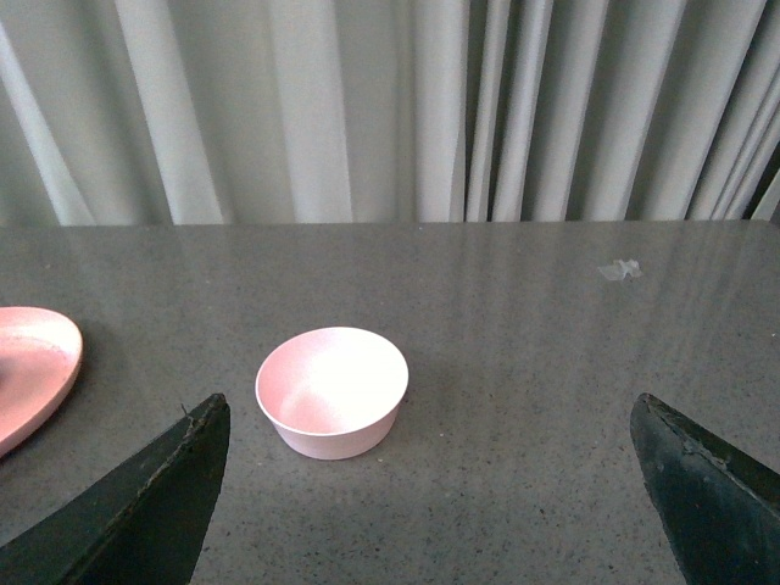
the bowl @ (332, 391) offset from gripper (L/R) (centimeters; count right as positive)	-6
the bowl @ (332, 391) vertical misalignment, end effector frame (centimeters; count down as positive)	21
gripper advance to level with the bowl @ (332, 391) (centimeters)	25
